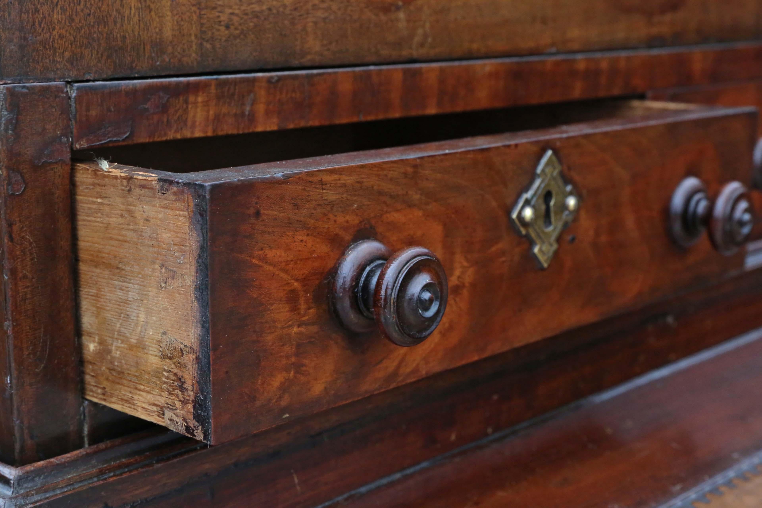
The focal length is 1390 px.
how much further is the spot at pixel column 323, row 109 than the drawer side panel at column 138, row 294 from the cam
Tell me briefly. Roughly 97 mm.
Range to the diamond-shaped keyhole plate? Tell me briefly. About 628 mm.
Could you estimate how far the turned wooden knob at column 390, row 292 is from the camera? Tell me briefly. 529 mm, roughly.
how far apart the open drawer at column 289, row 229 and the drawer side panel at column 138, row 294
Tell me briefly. Close to 62 mm.
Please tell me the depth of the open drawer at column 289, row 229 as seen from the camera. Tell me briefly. About 518 mm from the camera.
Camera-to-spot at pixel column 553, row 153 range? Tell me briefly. The depth is 622 mm.
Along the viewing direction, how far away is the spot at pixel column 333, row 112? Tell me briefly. Close to 623 mm.
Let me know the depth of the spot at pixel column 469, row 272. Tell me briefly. Close to 596 mm.
